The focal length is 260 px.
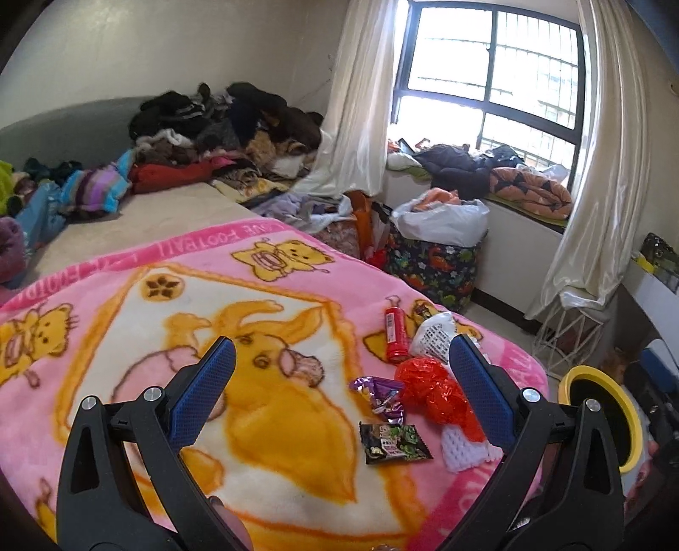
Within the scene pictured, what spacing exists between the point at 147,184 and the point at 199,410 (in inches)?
53.22

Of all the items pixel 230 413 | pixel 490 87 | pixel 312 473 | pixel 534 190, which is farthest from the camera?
pixel 490 87

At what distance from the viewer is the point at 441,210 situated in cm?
112.3

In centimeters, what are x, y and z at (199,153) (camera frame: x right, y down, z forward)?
(-83.1, -69.4, 128.9)

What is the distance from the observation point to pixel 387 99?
149.5cm

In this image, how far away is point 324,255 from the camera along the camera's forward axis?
0.64 m

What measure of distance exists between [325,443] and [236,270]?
1.283ft

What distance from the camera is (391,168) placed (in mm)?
1698

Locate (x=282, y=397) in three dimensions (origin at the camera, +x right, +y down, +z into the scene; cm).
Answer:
(-6.1, 13.9, 25.6)

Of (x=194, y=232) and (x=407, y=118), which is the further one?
(x=407, y=118)

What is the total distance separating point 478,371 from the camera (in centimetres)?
8.1

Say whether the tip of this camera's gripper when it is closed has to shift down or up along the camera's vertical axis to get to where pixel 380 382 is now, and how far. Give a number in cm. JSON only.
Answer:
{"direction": "down", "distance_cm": 9.1}

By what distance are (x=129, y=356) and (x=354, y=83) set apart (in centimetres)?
185.1

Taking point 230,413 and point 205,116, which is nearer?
point 230,413

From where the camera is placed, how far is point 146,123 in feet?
3.44

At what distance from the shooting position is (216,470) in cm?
16.9

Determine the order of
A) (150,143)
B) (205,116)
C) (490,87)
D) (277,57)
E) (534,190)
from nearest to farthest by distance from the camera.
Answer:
1. (150,143)
2. (534,190)
3. (205,116)
4. (490,87)
5. (277,57)

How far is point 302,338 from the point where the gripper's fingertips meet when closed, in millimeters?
248

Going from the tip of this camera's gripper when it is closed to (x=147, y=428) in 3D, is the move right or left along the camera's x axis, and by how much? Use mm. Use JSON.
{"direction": "left", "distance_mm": 52}

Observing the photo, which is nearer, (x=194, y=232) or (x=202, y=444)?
(x=202, y=444)

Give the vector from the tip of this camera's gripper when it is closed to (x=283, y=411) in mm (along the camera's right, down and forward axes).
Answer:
(-58, 114, 109)

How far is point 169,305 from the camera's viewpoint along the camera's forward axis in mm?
364

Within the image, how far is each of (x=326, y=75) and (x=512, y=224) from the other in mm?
1883

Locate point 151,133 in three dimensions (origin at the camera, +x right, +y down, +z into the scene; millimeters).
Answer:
(-1078, -787, 1061)

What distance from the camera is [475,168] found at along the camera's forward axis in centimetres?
133.0

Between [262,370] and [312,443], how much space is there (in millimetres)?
114

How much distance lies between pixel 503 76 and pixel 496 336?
2.39 meters
